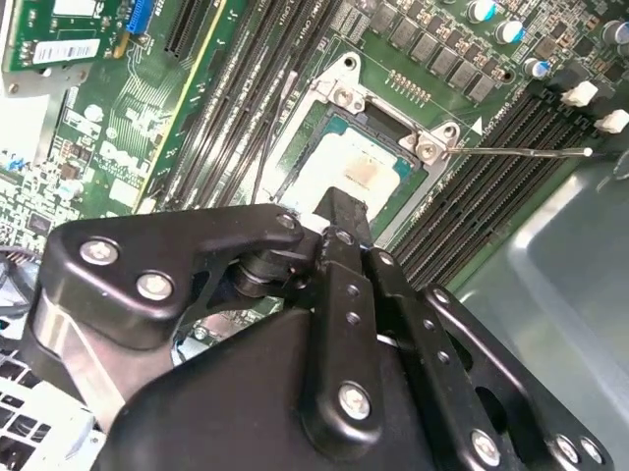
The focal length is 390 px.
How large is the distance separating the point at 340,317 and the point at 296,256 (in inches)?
1.39

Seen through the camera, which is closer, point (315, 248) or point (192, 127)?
point (315, 248)

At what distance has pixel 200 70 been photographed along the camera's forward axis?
5.95 inches

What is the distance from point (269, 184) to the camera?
198 mm

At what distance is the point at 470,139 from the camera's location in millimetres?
184

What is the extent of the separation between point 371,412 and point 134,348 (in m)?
0.04

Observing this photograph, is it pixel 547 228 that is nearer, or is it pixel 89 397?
pixel 89 397

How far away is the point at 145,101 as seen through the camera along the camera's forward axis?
184 mm

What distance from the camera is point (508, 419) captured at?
0.325 feet

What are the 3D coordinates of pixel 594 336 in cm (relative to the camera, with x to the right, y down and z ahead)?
(10.4, 3.8, 14.2)

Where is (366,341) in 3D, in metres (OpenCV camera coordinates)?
(0.011, 0.022, 0.080)

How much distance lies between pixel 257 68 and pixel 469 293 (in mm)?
160

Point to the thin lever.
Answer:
[521, 151]

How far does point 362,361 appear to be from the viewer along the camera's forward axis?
0.242 ft

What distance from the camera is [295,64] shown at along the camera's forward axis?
0.17 meters

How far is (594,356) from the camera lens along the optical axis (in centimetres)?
13.8
